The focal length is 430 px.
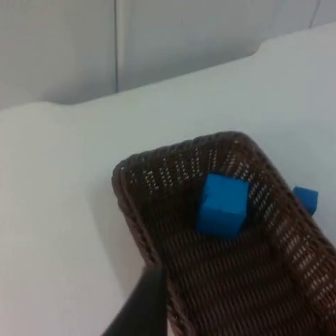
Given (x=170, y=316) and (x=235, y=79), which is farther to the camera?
(x=235, y=79)

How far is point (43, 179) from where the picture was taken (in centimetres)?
57.1

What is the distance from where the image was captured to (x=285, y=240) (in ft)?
1.648

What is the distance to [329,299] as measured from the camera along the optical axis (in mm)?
452

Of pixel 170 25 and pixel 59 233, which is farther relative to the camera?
pixel 170 25

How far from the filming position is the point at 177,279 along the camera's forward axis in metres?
0.479

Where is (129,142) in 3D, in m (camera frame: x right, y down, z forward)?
(-0.056, -0.037, 0.627)

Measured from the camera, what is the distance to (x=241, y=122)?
0.672 meters

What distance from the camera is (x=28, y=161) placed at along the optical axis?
0.588 meters

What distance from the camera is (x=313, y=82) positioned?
753 mm

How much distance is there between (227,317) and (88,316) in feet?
0.482

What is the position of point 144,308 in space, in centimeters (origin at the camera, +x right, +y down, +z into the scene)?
(-0.7, 3.9, 11.9)

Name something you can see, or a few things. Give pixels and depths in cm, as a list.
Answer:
- large block [222,204]: 48.0 cm

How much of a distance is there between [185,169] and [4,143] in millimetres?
262

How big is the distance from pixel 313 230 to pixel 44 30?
42.5 centimetres

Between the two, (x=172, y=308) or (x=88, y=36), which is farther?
(x=88, y=36)

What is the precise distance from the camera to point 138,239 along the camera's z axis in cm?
44.0

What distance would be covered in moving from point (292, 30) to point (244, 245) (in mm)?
510
